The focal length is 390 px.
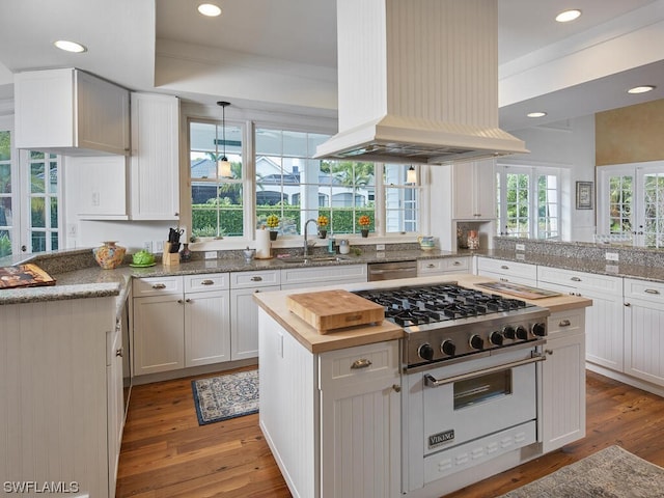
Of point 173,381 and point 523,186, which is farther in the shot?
point 523,186

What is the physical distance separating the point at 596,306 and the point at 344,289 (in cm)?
234

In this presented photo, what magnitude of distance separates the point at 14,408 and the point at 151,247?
2351 mm

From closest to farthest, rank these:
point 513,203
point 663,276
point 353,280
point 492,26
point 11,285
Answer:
point 11,285 < point 492,26 < point 663,276 < point 353,280 < point 513,203

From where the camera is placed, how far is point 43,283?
6.30 ft

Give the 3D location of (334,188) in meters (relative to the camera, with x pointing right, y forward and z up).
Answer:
(0.03, 4.68, 0.72)

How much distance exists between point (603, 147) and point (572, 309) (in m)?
6.12

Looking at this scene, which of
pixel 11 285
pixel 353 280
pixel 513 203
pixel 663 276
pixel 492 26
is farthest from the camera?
pixel 513 203

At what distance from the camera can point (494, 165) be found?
16.0 feet

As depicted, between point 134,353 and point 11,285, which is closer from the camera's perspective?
point 11,285

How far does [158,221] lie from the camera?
384 cm

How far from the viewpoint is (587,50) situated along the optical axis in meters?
3.13

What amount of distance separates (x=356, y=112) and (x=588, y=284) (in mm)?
2613

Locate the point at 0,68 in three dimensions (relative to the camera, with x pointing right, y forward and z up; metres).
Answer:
(-2.79, 3.30, 1.51)

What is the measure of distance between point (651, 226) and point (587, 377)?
4.70 metres

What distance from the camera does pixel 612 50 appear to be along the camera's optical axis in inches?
117

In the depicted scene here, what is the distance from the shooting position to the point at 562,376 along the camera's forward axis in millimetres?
2131

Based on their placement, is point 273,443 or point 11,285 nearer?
point 11,285

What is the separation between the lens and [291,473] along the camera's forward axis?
6.12 ft

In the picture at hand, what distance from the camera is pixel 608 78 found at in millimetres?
3055

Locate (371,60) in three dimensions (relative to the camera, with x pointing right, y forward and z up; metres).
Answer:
(0.19, 1.90, 0.91)

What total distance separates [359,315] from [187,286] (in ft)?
6.82

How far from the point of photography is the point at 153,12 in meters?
2.17
